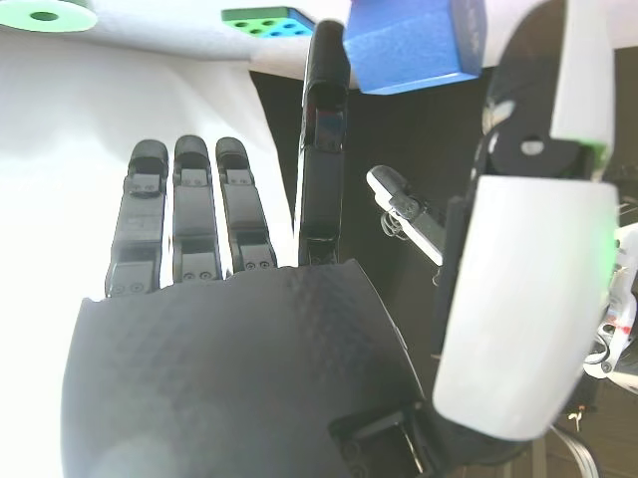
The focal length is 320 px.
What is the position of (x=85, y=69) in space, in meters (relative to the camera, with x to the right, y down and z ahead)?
(-0.222, -0.177, 0.284)

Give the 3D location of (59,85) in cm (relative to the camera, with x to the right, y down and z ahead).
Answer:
(-23.3, -15.3, 26.7)

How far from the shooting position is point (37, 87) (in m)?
0.257

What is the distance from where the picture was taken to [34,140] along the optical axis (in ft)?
0.817

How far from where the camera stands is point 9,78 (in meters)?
0.247

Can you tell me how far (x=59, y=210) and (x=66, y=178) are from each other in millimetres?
28

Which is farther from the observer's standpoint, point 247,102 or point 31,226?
point 247,102

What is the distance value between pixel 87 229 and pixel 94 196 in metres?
0.030

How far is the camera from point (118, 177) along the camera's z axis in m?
0.286

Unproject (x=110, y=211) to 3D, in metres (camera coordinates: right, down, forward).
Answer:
(-0.190, -0.041, 0.281)

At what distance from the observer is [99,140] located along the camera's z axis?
0.279 m

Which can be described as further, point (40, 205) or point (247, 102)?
point (247, 102)

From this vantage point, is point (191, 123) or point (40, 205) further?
point (191, 123)

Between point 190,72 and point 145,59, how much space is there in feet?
0.161

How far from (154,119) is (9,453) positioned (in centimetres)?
33.1

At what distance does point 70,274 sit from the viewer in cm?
26.3

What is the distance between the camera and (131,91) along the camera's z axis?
0.307 meters

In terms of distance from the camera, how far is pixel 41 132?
0.829 feet

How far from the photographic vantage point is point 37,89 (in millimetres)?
257

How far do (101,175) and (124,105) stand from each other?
0.079 meters

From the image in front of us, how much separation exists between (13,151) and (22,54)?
0.313ft
